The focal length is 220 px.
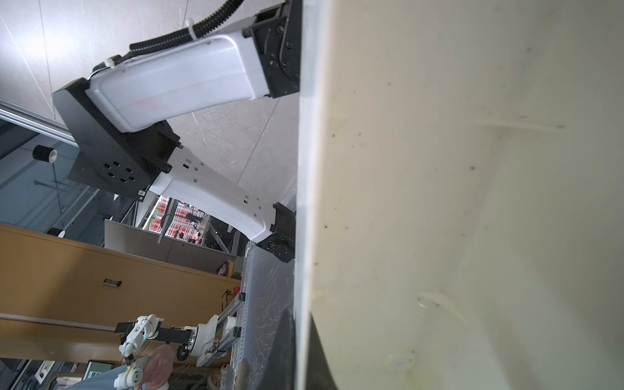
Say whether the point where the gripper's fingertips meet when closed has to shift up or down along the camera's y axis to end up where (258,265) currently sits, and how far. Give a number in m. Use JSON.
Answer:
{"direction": "down", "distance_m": 0.195}

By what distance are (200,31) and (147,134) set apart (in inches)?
5.63

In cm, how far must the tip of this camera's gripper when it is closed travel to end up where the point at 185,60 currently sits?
22.1

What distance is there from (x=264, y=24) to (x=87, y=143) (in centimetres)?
22.8

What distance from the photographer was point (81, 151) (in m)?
0.250

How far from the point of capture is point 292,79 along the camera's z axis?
202 mm

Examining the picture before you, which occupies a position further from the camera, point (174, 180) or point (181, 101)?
point (174, 180)

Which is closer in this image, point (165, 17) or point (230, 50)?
point (230, 50)

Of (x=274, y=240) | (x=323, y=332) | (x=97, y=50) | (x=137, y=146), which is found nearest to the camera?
(x=323, y=332)

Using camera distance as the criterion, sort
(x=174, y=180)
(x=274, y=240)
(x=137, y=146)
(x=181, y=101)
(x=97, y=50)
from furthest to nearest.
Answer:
(x=97, y=50), (x=274, y=240), (x=174, y=180), (x=137, y=146), (x=181, y=101)

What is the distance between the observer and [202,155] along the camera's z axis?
729mm

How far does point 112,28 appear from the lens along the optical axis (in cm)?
46.1

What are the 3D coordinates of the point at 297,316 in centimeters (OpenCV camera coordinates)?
(-0.2, 4.5, 8.8)

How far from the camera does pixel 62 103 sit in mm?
212

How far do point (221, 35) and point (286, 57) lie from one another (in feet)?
0.193

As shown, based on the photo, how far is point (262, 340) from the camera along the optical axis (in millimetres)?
595

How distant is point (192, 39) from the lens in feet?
0.657

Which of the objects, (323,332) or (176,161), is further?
(176,161)

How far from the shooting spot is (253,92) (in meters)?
0.213

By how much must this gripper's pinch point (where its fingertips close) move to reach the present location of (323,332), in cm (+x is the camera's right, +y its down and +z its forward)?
(1.4, 4.3, 6.5)

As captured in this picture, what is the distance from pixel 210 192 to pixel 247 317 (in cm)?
57.2

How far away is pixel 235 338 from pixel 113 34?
2.778 feet

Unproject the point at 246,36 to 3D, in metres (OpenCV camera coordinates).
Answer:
(-0.048, -0.125, 0.185)

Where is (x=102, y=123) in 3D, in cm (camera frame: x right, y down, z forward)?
(-21.0, -7.0, 22.8)

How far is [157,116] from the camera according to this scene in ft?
0.767

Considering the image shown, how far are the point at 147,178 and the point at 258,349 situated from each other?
0.529 m
